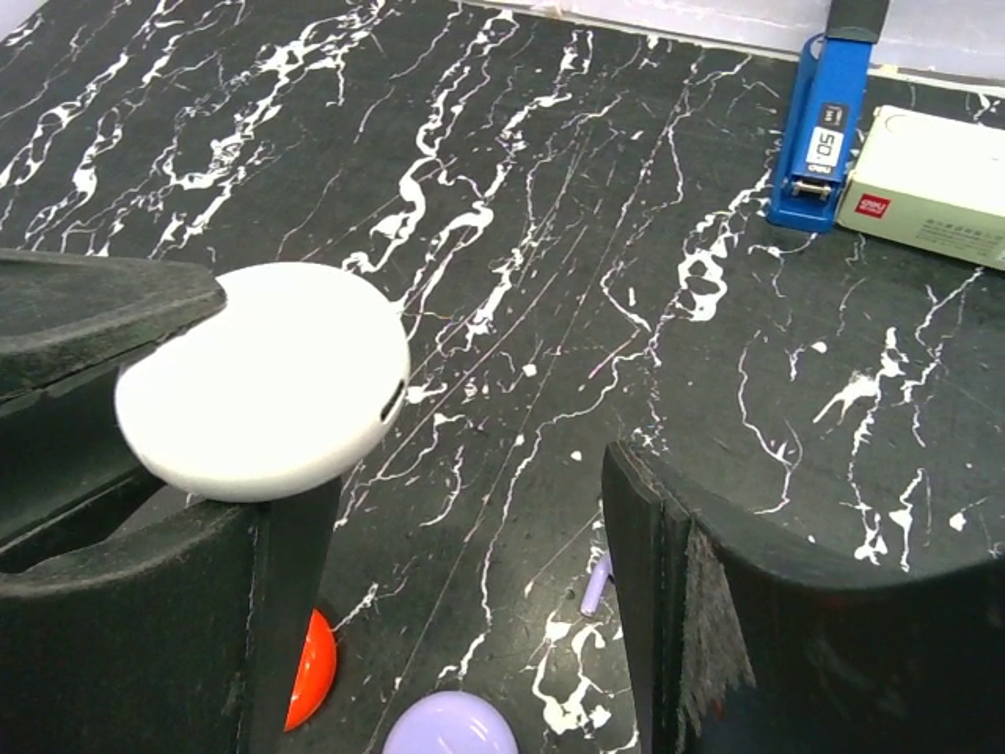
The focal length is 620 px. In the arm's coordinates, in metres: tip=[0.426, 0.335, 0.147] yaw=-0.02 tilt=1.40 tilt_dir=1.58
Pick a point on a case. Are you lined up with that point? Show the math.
Case: pixel (264, 382)
Where the gripper would land if lowered vertically: (470, 452)
Offset right in the picture ≈ -0.024 m
Offset up in the picture ≈ -0.009 m (measured parallel to the ground, though from here the point appears above the landing spot)
Picture right, in the arm's axes = (cos(yaw), sin(yaw)) = (cos(-0.02), sin(-0.02)) = (1.000, -0.020)
Picture up, in the arm's axes = (-sin(yaw), cos(yaw)) = (0.020, 1.000)
Move = offset right × picture right + offset up × picture up = -0.024 × (1.000, -0.020) + (-0.009) × (0.020, 1.000) = (-0.024, -0.009) m
New position = tip + move = (0.426, 0.335) + (-0.024, -0.009) = (0.402, 0.326) m
Length of the move = √((-0.024)² + (-0.009)²) = 0.026 m
Lined up (within 0.02 m)? 0.026 ≥ 0.02, so no
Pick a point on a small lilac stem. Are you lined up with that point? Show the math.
Small lilac stem: pixel (594, 585)
Where the gripper would land if lowered vertically: (470, 452)
Offset right in the picture ≈ 0.028 m
Offset up in the picture ≈ -0.008 m
Picture right, in the arm's axes = (cos(yaw), sin(yaw)) = (cos(-0.02), sin(-0.02)) = (1.000, -0.020)
Picture up, in the arm's axes = (-sin(yaw), cos(yaw)) = (0.020, 1.000)
Move = offset right × picture right + offset up × picture up = 0.028 × (1.000, -0.020) + (-0.008) × (0.020, 1.000) = (0.028, -0.009) m
New position = tip + move = (0.426, 0.335) + (0.028, -0.009) = (0.454, 0.326) m
Length of the move = √(0.028² + (-0.009)²) = 0.029 m
Lined up (within 0.02 m)? 0.029 ≥ 0.02, so no
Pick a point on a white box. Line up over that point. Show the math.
White box: pixel (942, 189)
Where the gripper would land if lowered vertically: (470, 452)
Offset right in the picture ≈ 0.200 m
Offset up in the picture ≈ 0.151 m
Picture right, in the arm's axes = (cos(yaw), sin(yaw)) = (cos(-0.02), sin(-0.02)) = (1.000, -0.020)
Picture up, in the arm's axes = (-sin(yaw), cos(yaw)) = (0.020, 1.000)
Move = offset right × picture right + offset up × picture up = 0.200 × (1.000, -0.020) + 0.151 × (0.020, 1.000) = (0.203, 0.147) m
New position = tip + move = (0.426, 0.335) + (0.203, 0.147) = (0.629, 0.482) m
Length of the move = √(0.203² + 0.147²) = 0.251 m
Lined up before the move (within 0.02 m)? 0.251 ≥ 0.02, so no
